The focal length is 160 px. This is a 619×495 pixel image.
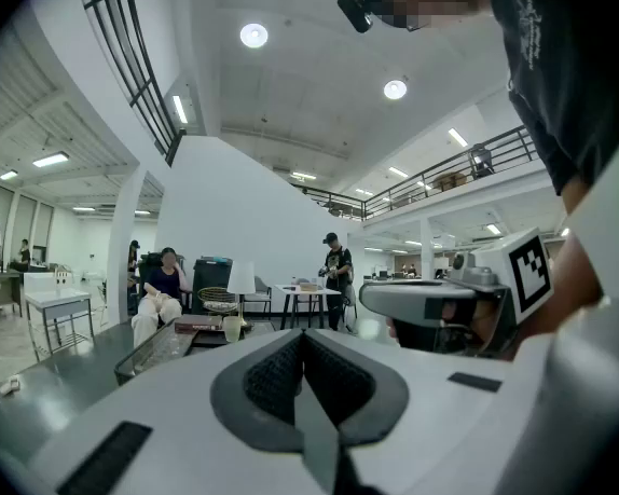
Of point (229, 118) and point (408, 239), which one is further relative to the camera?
point (408, 239)

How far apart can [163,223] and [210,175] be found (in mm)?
1318

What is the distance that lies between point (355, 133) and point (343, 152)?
1249 mm

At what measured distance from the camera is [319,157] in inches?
276.49

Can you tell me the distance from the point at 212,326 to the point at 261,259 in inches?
94.32

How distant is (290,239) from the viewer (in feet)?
10.97

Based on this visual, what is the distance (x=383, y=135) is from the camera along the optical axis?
489.6 centimetres

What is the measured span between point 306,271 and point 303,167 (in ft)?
20.70

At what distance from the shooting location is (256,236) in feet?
10.00

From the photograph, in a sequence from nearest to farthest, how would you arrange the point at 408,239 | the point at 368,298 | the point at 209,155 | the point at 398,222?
the point at 368,298, the point at 209,155, the point at 398,222, the point at 408,239

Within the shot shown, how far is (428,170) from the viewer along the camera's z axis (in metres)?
3.76

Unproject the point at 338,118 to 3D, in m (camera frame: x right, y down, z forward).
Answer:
(1.047, -4.487, 4.799)

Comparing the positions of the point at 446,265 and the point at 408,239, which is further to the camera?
the point at 408,239

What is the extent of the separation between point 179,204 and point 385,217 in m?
5.37

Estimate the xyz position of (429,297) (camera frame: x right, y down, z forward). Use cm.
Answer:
(10.0, 4.0, 11.6)

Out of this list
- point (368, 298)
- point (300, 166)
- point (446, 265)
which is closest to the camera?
point (368, 298)

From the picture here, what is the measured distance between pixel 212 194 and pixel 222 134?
4600 millimetres

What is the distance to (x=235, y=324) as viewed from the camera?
62.6cm

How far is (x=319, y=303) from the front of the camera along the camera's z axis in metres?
2.00

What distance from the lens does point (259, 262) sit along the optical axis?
303.6 cm

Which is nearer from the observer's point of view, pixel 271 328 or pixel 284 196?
pixel 271 328

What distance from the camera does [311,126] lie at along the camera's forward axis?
17.423 feet

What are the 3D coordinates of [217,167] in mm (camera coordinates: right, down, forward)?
(-1846, -1641, 2828)
